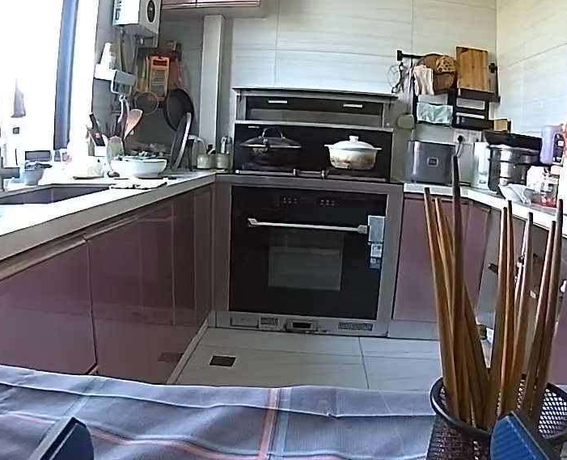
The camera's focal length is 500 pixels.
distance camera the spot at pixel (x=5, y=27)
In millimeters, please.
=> 1654 mm.
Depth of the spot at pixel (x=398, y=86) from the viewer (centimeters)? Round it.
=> 283 cm.
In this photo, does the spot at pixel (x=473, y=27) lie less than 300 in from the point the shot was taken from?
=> Yes.
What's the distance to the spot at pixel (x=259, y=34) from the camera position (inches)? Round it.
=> 113 in.
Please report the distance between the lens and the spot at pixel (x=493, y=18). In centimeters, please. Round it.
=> 274 cm.
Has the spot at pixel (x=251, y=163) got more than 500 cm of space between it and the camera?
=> No.
